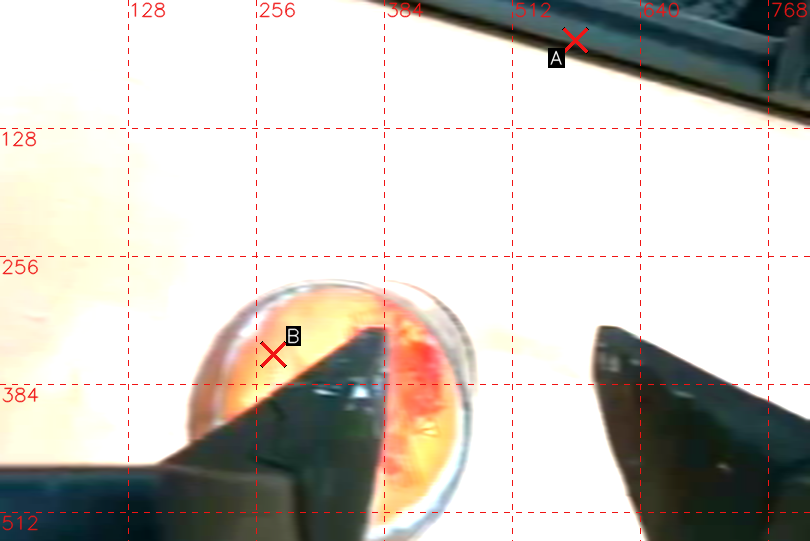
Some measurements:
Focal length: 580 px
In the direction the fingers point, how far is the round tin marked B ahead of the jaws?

2.1 inches

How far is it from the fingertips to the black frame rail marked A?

6.5 inches

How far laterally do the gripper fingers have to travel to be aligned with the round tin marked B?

Left: 2.3 inches

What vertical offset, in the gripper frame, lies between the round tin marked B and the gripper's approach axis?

Down: 1.3 inches

